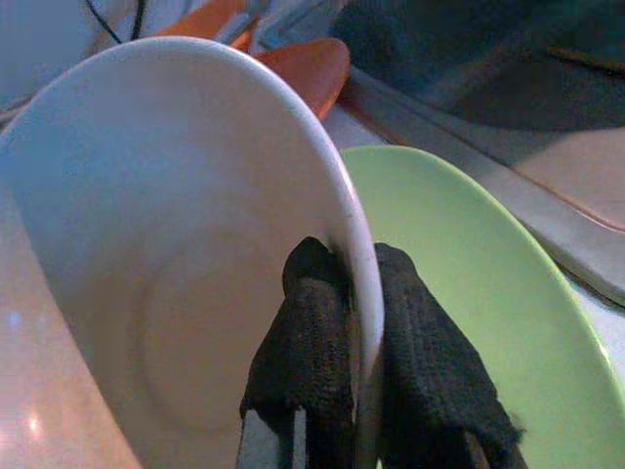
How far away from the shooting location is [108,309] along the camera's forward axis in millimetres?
148

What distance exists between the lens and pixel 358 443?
0.07m

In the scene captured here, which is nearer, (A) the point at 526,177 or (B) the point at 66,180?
(B) the point at 66,180

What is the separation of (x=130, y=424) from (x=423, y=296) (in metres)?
0.12

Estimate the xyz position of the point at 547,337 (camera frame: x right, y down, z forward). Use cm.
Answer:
(7.4, 3.1, 12.5)

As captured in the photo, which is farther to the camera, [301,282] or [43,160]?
[43,160]

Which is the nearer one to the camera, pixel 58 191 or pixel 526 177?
pixel 58 191

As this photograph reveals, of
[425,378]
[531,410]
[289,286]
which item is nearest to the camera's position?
[425,378]

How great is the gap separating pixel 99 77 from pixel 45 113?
0.073ft

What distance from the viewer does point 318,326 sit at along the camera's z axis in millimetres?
64

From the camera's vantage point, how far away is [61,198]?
0.14 m

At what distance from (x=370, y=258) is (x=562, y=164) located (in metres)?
0.16

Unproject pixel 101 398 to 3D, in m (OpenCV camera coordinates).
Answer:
(-0.076, 0.057, 0.141)

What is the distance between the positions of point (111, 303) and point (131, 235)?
27 millimetres

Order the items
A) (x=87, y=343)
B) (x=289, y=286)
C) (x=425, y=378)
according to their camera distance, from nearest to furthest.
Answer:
(x=425, y=378) → (x=289, y=286) → (x=87, y=343)

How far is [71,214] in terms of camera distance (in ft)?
0.46

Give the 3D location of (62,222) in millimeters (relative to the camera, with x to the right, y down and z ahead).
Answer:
(-89, -6, 139)

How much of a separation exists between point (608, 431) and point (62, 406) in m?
0.17

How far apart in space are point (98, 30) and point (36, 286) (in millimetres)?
358

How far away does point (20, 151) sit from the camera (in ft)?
0.39

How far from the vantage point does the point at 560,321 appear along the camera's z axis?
4.96 inches

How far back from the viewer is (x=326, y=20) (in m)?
0.38

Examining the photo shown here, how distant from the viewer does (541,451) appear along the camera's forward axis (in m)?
0.11
